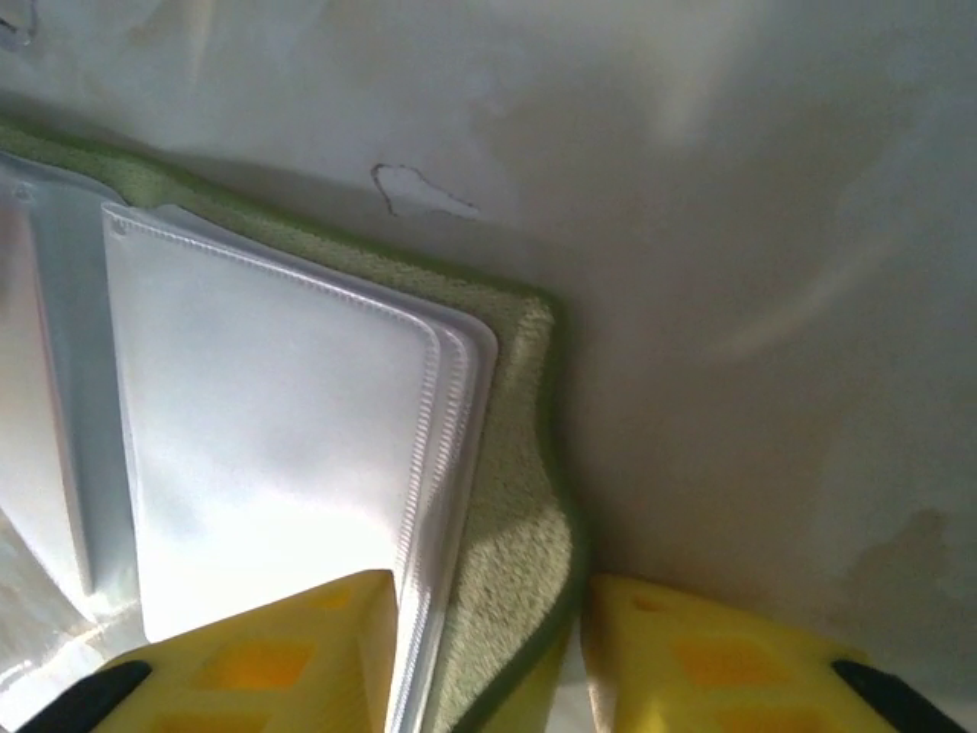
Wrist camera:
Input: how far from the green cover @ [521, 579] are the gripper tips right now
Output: 0.3 inches.
